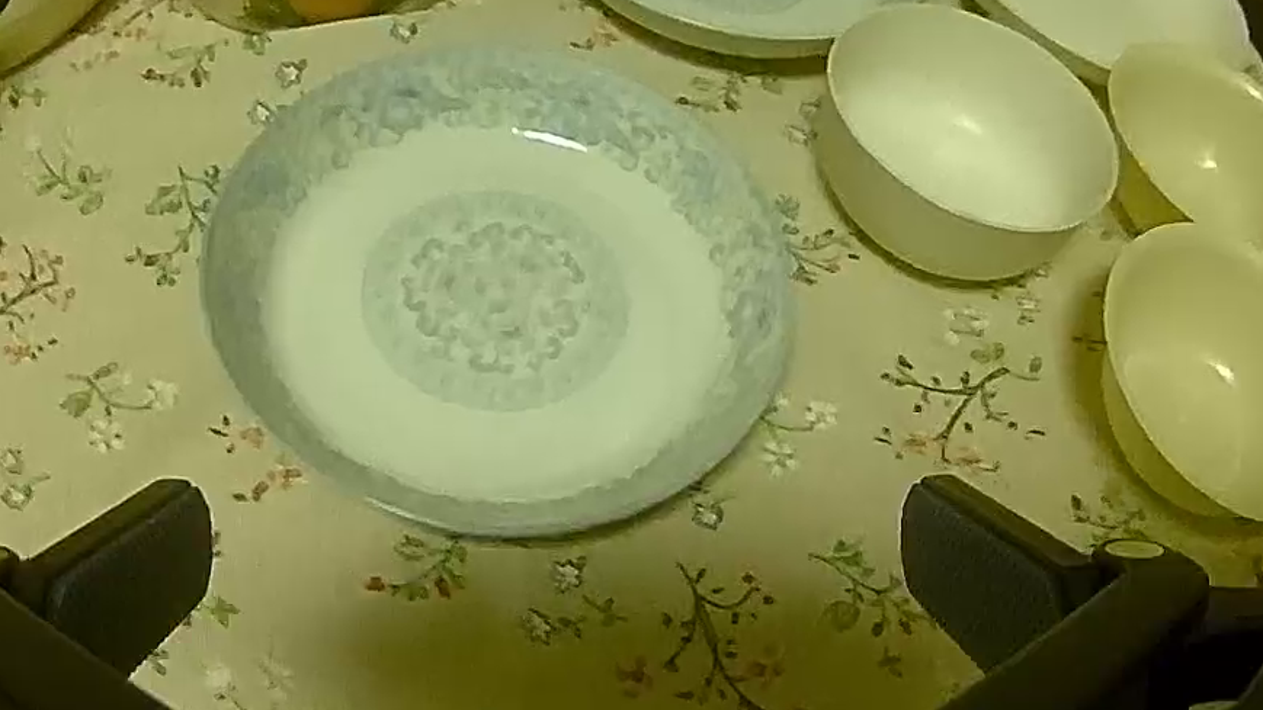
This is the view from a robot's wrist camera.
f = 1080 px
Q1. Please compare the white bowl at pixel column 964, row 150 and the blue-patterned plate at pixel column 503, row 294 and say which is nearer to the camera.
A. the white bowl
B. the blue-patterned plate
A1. B

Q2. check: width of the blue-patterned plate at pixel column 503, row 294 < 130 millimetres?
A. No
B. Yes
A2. A

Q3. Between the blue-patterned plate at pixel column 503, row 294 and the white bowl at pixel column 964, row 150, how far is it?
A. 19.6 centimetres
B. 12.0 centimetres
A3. A

